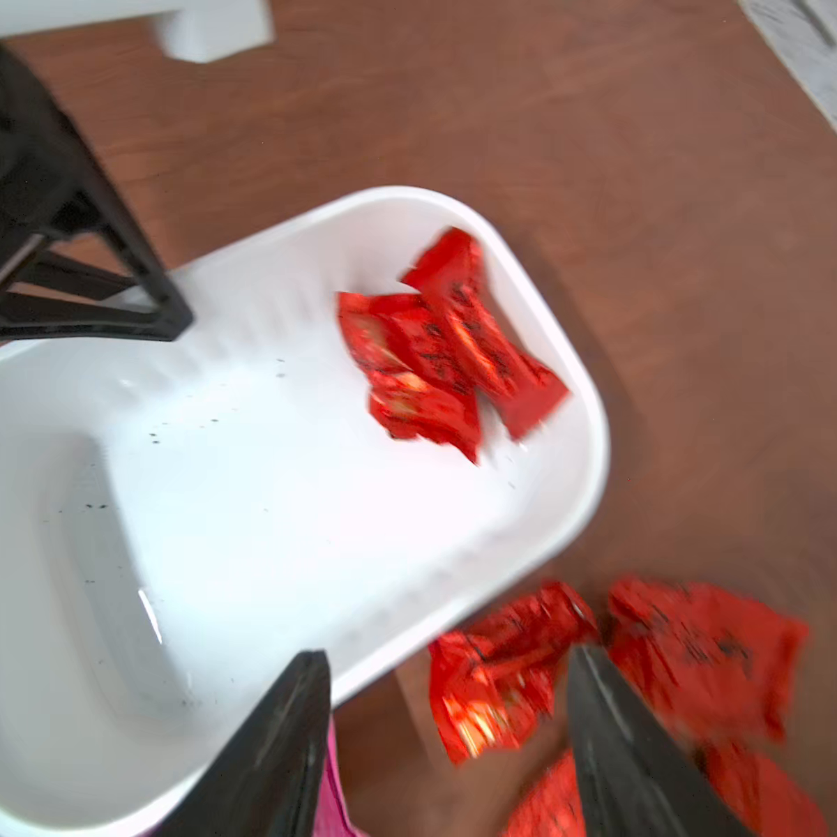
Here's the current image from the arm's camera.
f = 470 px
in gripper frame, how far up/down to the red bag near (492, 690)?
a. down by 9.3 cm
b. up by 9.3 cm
a.
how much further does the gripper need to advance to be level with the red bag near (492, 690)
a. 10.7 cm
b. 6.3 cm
b.
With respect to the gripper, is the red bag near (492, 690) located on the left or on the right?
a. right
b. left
a.
